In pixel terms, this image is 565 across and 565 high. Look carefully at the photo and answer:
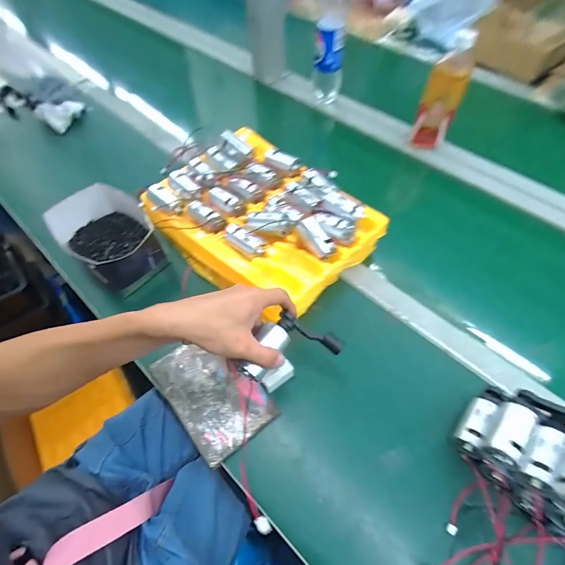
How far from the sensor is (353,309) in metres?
0.46

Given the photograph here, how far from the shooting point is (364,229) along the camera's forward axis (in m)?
0.48

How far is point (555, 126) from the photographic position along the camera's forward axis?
81.2cm

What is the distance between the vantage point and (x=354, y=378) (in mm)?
427

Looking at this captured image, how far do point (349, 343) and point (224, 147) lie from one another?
38.6 centimetres

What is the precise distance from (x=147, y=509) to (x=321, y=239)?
1.386 ft

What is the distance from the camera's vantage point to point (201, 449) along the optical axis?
1.146 ft

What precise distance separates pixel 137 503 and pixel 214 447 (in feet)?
0.50

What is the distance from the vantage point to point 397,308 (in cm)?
46.6

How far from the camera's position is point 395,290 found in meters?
0.48

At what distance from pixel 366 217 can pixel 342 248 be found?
66 millimetres

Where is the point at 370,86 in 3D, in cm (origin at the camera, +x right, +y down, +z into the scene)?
(29.5, -65.2, 111.2)

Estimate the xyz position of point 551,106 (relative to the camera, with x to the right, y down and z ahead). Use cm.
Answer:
(63.7, -41.5, 78.0)

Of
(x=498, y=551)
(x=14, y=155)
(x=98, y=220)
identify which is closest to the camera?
(x=498, y=551)

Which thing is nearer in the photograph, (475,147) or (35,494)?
(35,494)

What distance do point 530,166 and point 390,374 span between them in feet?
2.78

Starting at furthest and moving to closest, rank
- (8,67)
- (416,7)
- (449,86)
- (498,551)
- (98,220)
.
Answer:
(416,7) > (8,67) > (449,86) > (98,220) > (498,551)

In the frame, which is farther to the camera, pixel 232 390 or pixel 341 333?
pixel 341 333

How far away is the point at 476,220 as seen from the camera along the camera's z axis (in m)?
0.66

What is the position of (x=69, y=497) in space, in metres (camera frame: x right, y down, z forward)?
(-0.276, 0.278, 0.398)

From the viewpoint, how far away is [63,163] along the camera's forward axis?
0.83 metres

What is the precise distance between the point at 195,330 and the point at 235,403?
0.474ft

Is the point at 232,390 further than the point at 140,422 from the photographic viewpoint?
No
